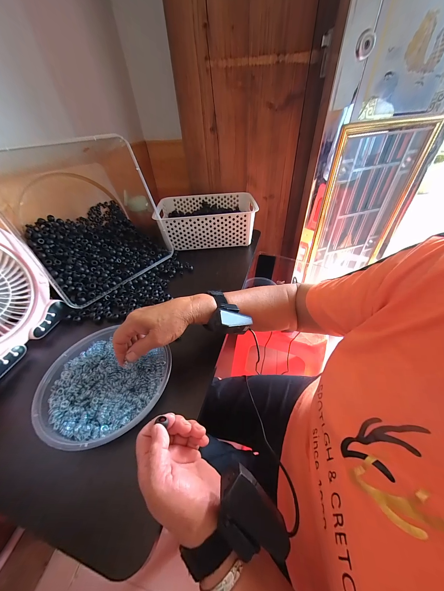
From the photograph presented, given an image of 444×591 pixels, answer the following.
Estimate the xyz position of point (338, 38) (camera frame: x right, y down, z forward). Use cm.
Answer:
(26.8, -59.3, 47.7)

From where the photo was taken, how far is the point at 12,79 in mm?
532

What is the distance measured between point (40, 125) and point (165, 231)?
0.509 metres

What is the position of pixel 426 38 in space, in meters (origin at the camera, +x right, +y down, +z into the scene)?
(0.491, -0.620, 0.497)

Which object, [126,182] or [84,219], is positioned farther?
[126,182]

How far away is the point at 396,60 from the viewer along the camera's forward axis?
510 millimetres

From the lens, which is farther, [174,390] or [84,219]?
[84,219]

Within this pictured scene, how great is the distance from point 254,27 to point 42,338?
83.4cm

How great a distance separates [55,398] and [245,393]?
1.227ft

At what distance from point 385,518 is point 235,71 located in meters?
0.849

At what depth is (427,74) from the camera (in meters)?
0.554

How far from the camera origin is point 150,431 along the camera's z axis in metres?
0.243

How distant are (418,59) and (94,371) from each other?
40.32 inches

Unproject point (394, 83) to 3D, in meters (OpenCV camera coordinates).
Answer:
(0.453, -0.558, 0.544)

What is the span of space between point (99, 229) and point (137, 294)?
0.231m

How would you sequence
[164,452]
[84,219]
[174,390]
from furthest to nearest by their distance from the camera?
[84,219] > [174,390] > [164,452]

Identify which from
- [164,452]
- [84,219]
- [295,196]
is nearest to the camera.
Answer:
[164,452]

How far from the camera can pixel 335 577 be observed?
0.161 m

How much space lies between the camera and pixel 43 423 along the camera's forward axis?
26.5 centimetres

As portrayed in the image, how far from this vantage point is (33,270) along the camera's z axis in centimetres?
40.2

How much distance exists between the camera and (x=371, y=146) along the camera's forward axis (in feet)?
2.112

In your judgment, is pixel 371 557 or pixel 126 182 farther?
pixel 126 182

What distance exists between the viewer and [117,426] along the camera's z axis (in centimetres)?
26.8
